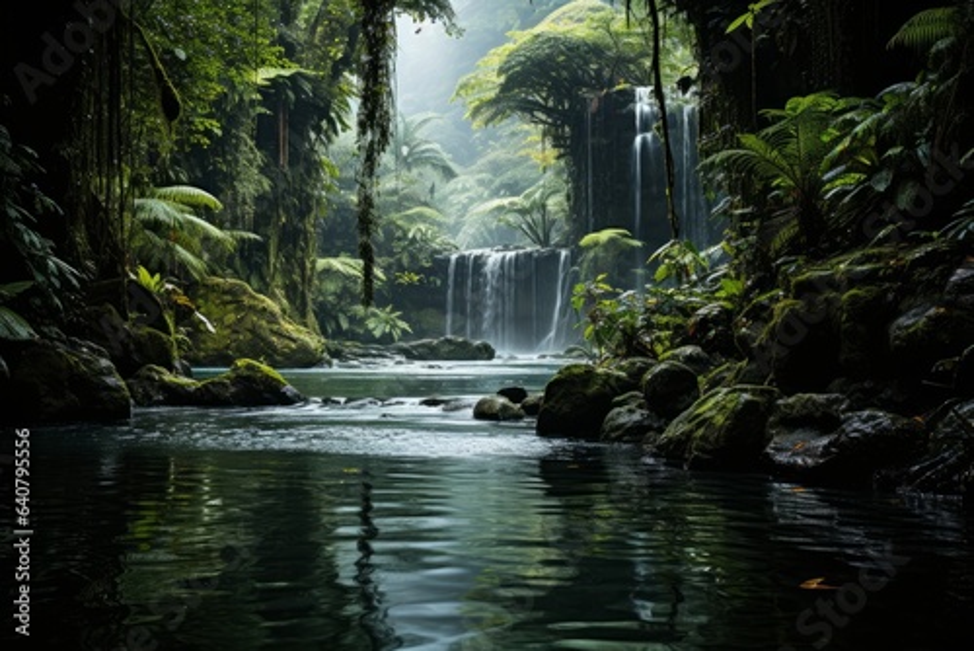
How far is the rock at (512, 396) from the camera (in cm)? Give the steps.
Edge pixels: (501, 388), (524, 400)
Real size ≈ 32.8 cm
Apparent size = √((524 − 501)² + (400 − 388)²) = 26 px
Focal length ≈ 820 px
Depth = focal length × real size / apparent size = 820 × 32.8 / 26 = 1034.5 cm
